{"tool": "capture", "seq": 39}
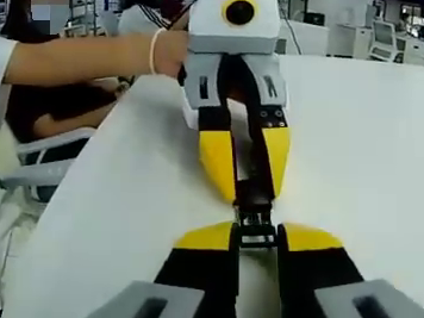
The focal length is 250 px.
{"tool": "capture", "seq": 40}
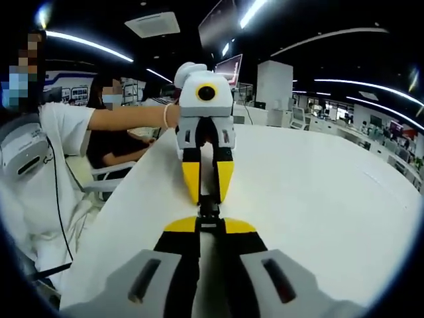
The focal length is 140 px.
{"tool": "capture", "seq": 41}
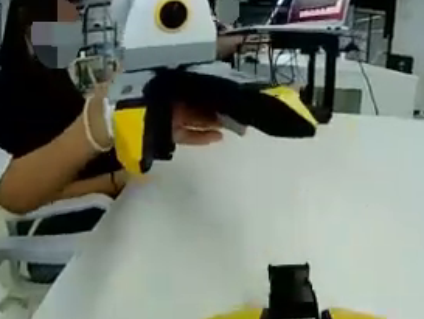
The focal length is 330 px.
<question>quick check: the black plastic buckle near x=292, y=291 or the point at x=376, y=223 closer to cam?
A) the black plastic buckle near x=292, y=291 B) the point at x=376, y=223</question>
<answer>A</answer>
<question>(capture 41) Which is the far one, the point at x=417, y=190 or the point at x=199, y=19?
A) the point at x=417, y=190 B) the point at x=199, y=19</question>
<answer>A</answer>
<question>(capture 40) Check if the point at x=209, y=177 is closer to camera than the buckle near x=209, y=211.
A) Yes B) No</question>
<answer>B</answer>
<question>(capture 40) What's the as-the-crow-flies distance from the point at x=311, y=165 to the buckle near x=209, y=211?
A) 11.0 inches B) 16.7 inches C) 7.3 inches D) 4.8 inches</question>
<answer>A</answer>
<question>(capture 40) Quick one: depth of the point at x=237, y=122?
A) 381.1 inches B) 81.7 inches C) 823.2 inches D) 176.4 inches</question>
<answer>B</answer>
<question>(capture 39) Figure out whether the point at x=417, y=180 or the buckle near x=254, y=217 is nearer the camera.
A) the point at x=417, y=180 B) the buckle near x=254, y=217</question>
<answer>B</answer>
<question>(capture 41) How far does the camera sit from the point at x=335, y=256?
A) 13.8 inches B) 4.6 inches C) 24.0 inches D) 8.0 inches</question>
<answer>D</answer>
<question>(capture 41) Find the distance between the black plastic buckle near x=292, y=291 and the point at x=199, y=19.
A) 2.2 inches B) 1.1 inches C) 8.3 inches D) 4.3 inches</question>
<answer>C</answer>
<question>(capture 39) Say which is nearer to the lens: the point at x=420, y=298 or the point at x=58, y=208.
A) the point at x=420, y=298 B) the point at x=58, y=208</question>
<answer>A</answer>
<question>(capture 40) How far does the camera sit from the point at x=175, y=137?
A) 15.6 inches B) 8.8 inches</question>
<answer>A</answer>
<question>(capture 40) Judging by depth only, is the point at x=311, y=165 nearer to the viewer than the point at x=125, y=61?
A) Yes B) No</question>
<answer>A</answer>
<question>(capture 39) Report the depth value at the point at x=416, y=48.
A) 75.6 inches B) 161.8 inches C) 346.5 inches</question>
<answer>A</answer>
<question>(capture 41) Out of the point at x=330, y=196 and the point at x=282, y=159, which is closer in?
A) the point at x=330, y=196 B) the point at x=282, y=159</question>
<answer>A</answer>
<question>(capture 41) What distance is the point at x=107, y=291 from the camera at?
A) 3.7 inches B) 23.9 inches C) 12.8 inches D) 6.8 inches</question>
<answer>D</answer>
